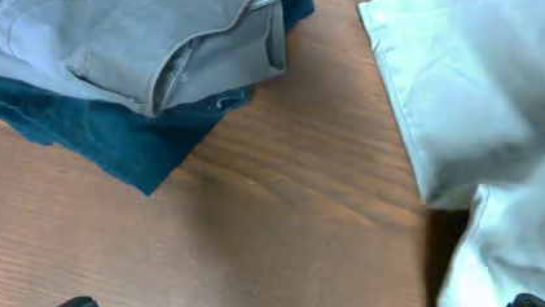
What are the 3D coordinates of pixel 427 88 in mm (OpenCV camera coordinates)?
(135, -56, 357)

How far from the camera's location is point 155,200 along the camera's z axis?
0.30 metres

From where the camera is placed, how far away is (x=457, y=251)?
28.2 cm

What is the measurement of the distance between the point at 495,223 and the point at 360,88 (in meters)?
0.15

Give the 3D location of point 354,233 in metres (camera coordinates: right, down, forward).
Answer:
(0.061, 0.060, 0.308)

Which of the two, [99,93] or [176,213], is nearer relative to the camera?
[99,93]

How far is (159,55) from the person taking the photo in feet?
0.75

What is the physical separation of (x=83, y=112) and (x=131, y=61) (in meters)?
0.08

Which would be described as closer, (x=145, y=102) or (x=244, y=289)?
(x=145, y=102)

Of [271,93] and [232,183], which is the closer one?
[232,183]

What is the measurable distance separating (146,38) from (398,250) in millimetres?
223

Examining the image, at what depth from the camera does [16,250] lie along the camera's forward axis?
27.7cm

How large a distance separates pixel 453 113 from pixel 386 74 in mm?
67

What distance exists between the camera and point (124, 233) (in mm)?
288

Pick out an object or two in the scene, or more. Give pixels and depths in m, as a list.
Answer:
- shorts (496,78): 0.370 m

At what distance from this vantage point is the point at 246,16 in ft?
0.88

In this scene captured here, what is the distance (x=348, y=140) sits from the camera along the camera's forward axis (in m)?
0.33

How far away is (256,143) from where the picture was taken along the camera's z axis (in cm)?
32.1
